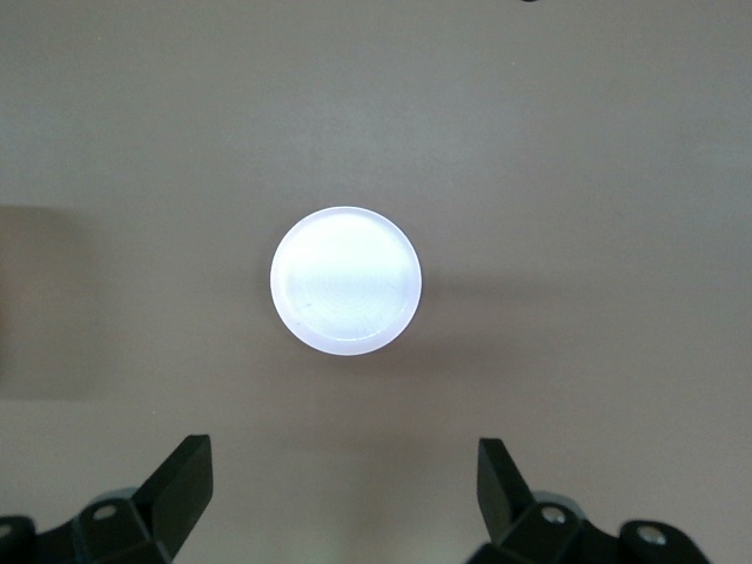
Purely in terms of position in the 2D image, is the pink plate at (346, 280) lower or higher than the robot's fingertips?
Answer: higher
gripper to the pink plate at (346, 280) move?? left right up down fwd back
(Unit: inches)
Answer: 1.0 in to the left, then 0.7 in up, then 16.2 in forward
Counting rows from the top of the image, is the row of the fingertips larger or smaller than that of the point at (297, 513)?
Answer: smaller
